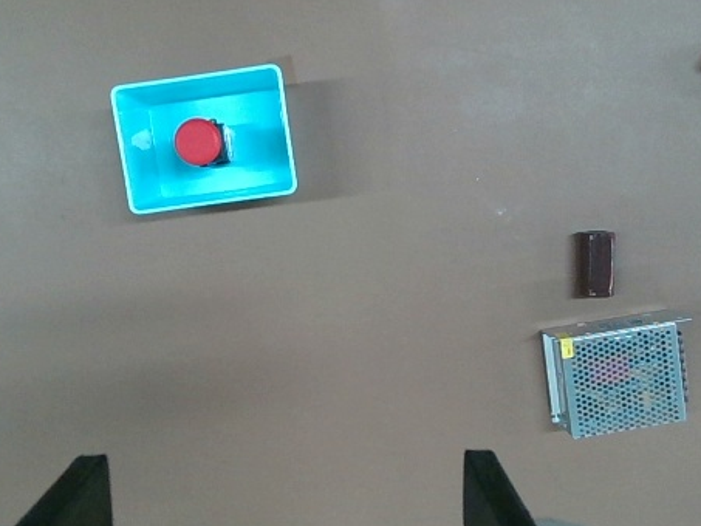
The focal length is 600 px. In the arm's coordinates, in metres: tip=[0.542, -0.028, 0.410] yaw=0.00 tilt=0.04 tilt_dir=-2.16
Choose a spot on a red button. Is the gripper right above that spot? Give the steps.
Red button: at (197, 136)
Spot straight below the gripper: (327, 252)
Offset right in the image: about -0.102 m
Offset up in the image: about 0.108 m
Image right, in the arm's axes = (cos(yaw), sin(yaw)) = (cos(0.00), sin(0.00)) = (1.000, 0.000)
Image up, in the arm's axes = (-sin(yaw), cos(yaw)) = (0.000, 1.000)
Move = offset right * image right + offset up * image up = -0.102 * (1.000, 0.000) + 0.108 * (0.000, 1.000) = (-0.102, 0.108) m
New position = tip + move = (0.542, -0.028) + (-0.102, 0.108) = (0.440, 0.080) m
Length of the move = sqrt((-0.102)^2 + 0.108^2) = 0.149 m
Lined up (within 0.02 m)? 0.149 >= 0.02, so no
